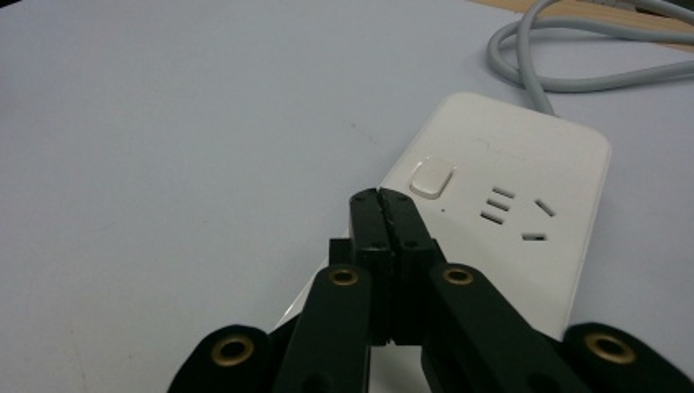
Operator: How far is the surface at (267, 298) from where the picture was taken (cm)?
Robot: roughly 13.7 cm
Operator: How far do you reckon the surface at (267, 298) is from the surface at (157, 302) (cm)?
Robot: roughly 4.3 cm
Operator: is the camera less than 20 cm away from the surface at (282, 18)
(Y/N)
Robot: N
